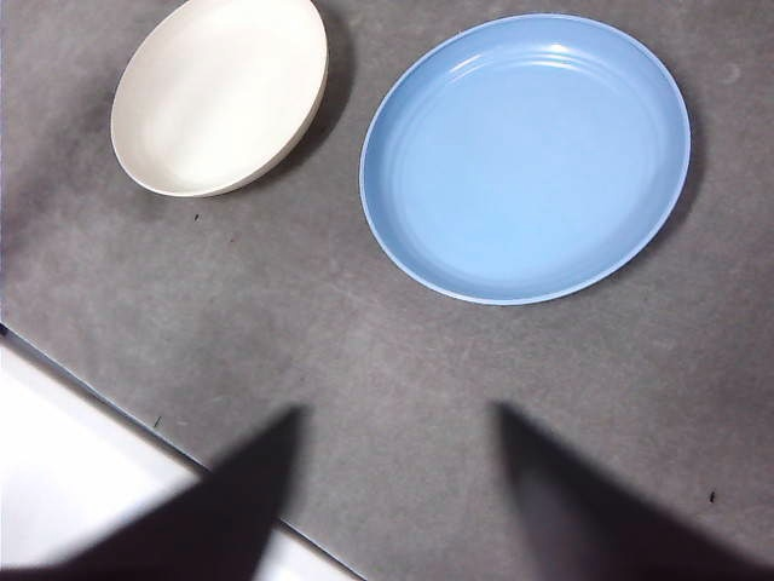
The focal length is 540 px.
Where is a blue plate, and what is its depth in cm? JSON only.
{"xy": [525, 157], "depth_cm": 35.9}
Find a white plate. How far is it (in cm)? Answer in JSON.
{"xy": [219, 93], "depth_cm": 46.3}
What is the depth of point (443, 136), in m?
0.382
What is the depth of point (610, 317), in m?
0.316
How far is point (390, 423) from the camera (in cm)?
33.6
